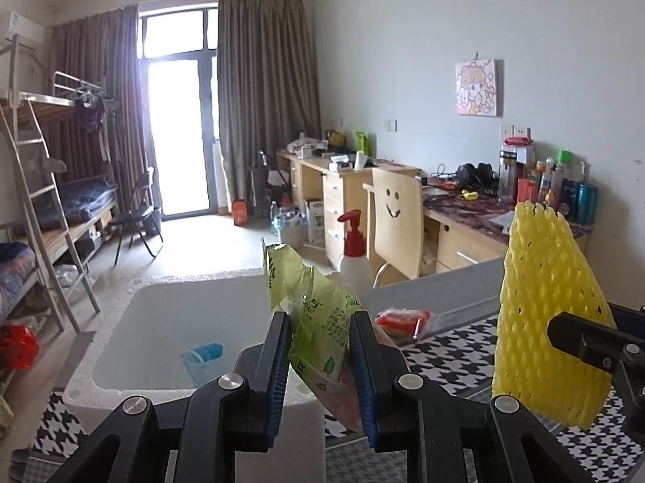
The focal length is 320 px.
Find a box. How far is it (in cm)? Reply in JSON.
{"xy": [315, 231], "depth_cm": 266.2}
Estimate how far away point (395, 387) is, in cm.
7.8
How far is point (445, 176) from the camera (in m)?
1.570
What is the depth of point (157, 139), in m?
3.267
